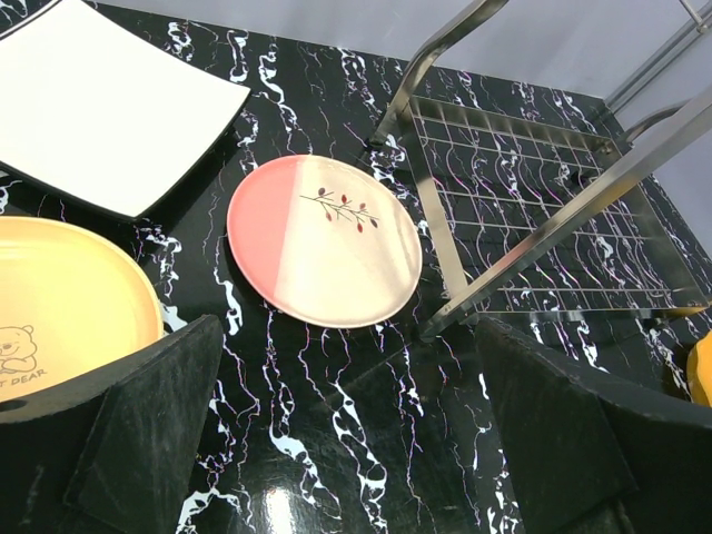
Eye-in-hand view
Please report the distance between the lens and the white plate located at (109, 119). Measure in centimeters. 40.7
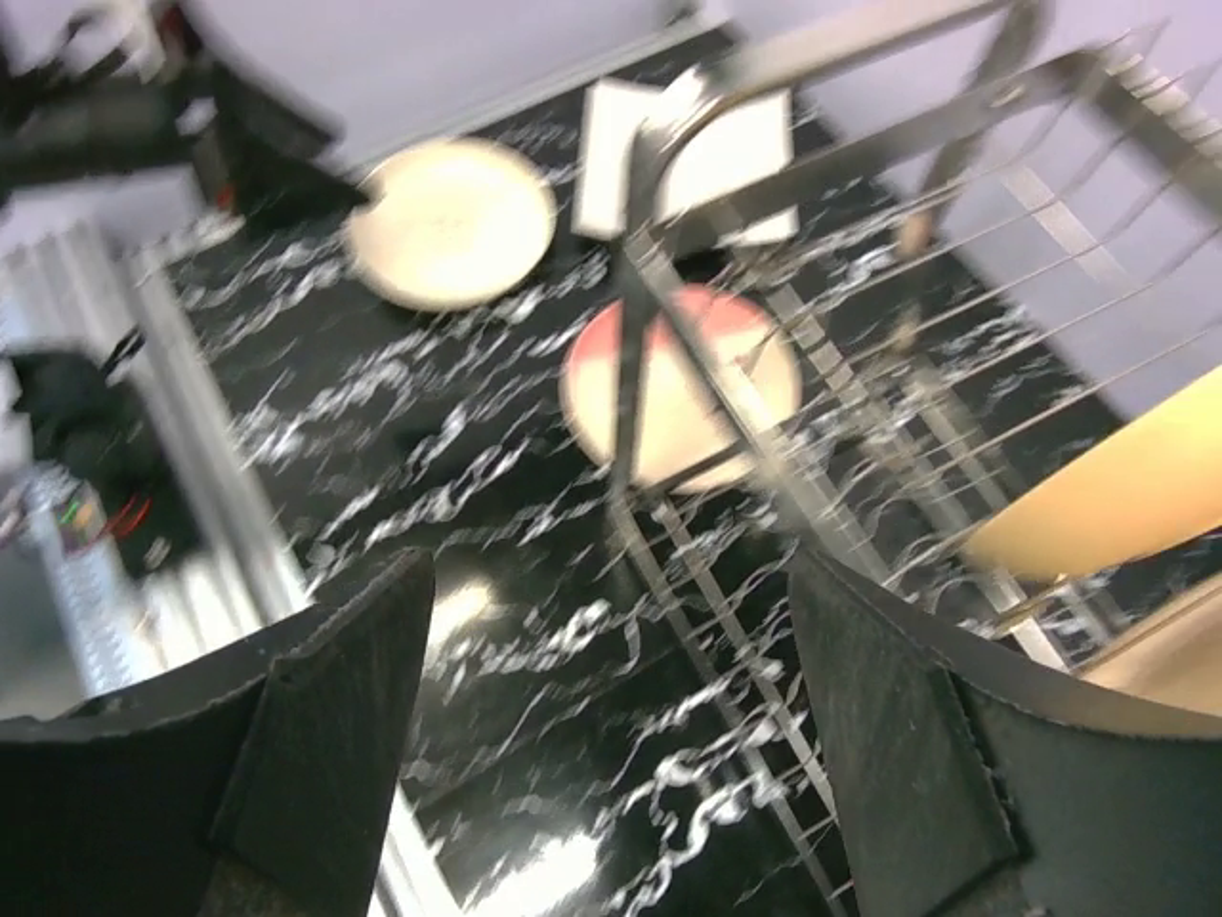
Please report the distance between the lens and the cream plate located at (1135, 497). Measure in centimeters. 17.5
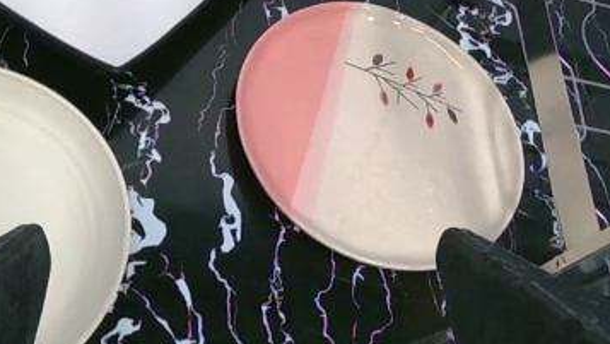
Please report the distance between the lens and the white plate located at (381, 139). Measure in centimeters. 45.6
